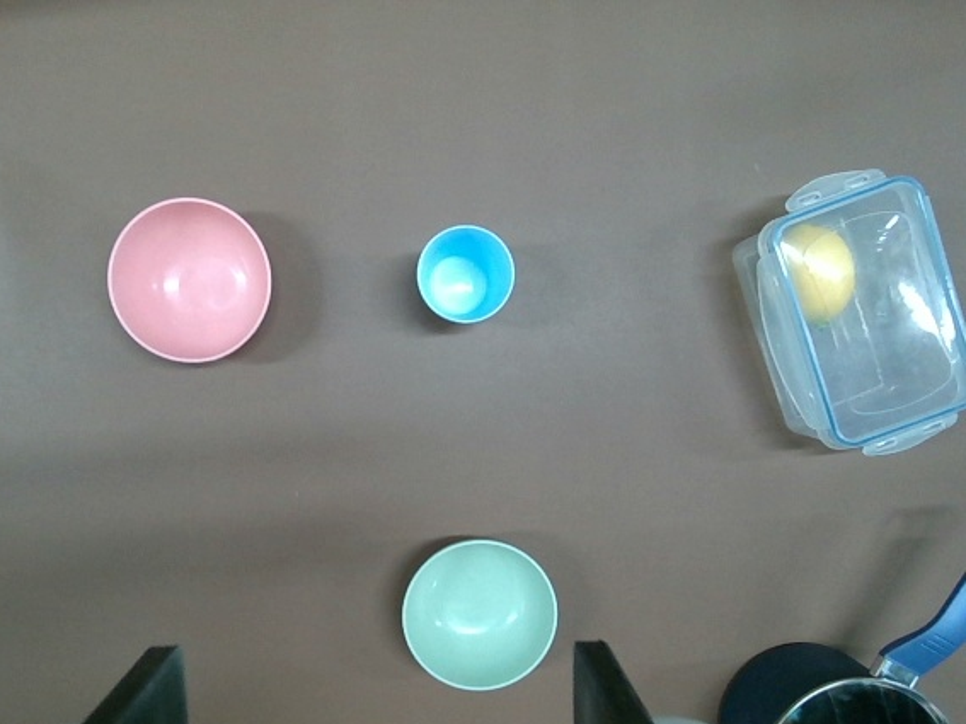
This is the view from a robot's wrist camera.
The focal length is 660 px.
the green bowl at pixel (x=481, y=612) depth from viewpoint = 61.7 cm
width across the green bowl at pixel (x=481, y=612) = 13.8 cm
